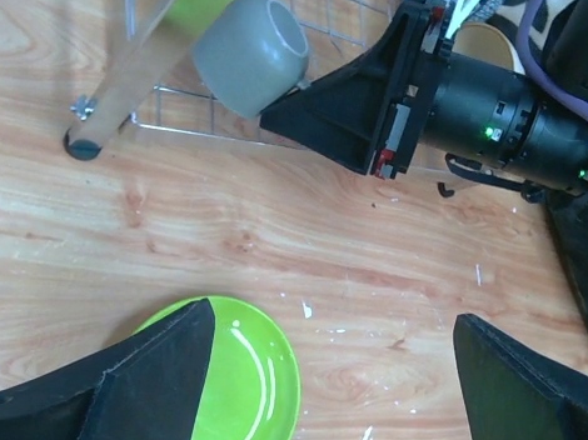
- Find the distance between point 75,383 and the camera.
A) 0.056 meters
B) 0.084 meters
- B
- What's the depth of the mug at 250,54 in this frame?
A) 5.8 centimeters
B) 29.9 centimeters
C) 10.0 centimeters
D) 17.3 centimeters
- B
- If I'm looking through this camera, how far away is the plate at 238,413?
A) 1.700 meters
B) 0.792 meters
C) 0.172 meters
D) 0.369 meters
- D
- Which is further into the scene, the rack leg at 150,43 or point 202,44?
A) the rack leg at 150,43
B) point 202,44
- B
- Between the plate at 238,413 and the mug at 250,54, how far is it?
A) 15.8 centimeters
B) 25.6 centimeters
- B
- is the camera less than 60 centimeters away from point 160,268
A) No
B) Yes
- B
